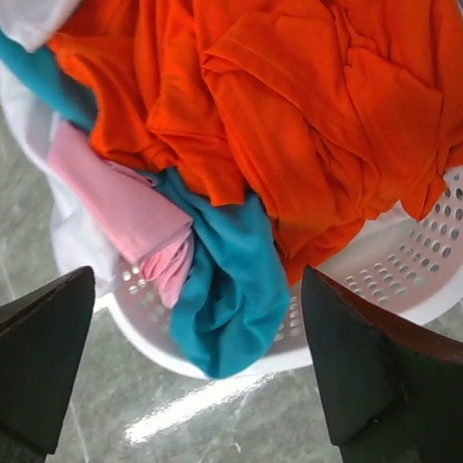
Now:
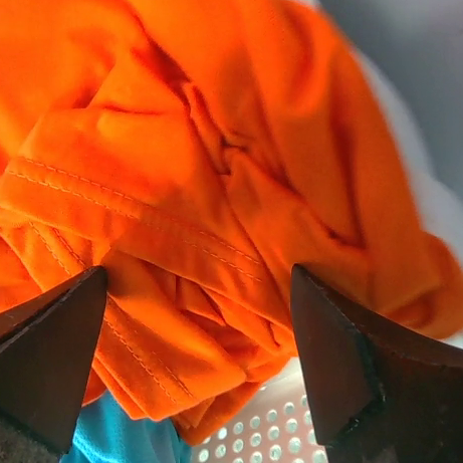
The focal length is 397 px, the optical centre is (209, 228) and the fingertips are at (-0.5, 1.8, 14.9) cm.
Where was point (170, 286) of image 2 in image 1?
[305, 126]
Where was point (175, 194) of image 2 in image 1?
[314, 74]
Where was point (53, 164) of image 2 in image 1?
[250, 38]
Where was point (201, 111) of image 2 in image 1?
[341, 23]
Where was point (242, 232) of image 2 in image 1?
[351, 104]
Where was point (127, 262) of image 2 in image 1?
[283, 103]
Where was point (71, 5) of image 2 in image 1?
out of view
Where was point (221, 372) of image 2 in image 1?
[324, 197]
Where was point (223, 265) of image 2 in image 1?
[336, 124]
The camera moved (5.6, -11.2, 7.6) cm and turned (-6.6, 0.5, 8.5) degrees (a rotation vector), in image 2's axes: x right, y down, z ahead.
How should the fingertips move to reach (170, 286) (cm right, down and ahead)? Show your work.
Match in image 1: (305, 126)
Lens distortion: small
Corrected for the turn = (305, 126) rotated by (6.6, -0.5, -8.5) degrees = (285, 62)
Parallax in y = 62 - 286 = -224 px
Pixels from centre = 62 - 228 = -166 px
Depth = (focal length * move down - pixels from centre * move ahead) / parallax = (397 * (-11.2) - (-166) * 7.6) / (-224) = (-4446.4 - (-1261.6)) / (-224) = -3184.8 / (-224) = 14.2 cm
Right of the camera = (x - centre x) * depth / focal length = (170 - 209) * 14.2 / 397 = -1.4 cm
Down from the camera = (y - centre y) * depth / focal length = (286 - 228) * 14.2 / 397 = 2.1 cm
Offset = (right, down, depth) - fingertips = (-1.4, 2.1, 14.2) - (-0.5, 1.8, 14.9) = (-0.9, 0.3, -0.7) cm
If I closed now, would that point be between the fingertips? yes
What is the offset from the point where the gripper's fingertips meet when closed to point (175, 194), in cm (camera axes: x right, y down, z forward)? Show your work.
Match in image 1: (314, 74)
Lens distortion: small
Corrected for the turn = (314, 74) rotated by (6.6, -0.5, -8.5) degrees = (287, 5)
Parallax in y = 5 - 194 = -189 px
Pixels from centre = 5 - 228 = -223 px
Depth = (focal length * move down - pixels from centre * move ahead) / parallax = (397 * (-11.2) - (-223) * 7.6) / (-189) = (-4446.4 - (-1694.8)) / (-189) = -2751.6 / (-189) = 14.6 cm
Right of the camera = (x - centre x) * depth / focal length = (175 - 209) * 14.6 / 397 = -1.3 cm
Down from the camera = (y - centre y) * depth / focal length = (194 - 228) * 14.6 / 397 = -1.3 cm
Offset = (right, down, depth) - fingertips = (-1.3, -1.3, 14.6) - (-0.5, 1.8, 14.9) = (-0.8, -3.1, -0.3) cm
If I closed now, would that point be between the fingertips? no
